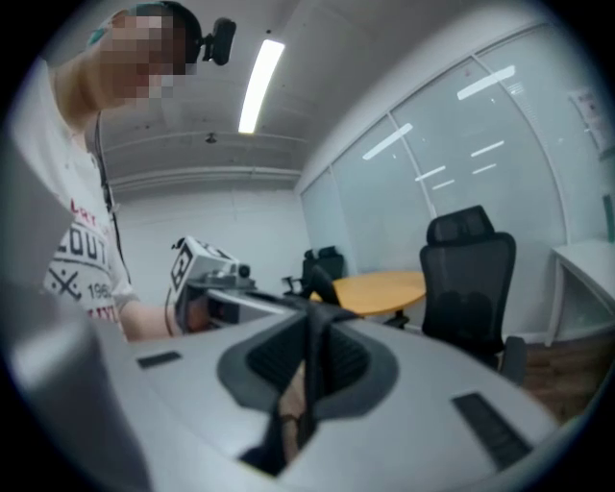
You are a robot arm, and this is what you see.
Looking through the camera, the spot at (x=371, y=294) is about 0.91 m away.
The Euclidean distance from the spot at (x=359, y=165) to the spot at (x=197, y=130) measures 2.86 m.
The camera is separated from the spot at (x=282, y=220) by 2.76 m.
In the comparison between the spot at (x=359, y=165) and the spot at (x=197, y=130), the closer to the camera is the spot at (x=359, y=165).
The z-distance from the camera to the spot at (x=275, y=174) is 2.47 m.
In camera coordinates, the spot at (x=291, y=218) has a depth of 2.84 m.
The camera is separated from the spot at (x=277, y=146) by 2.59 m.
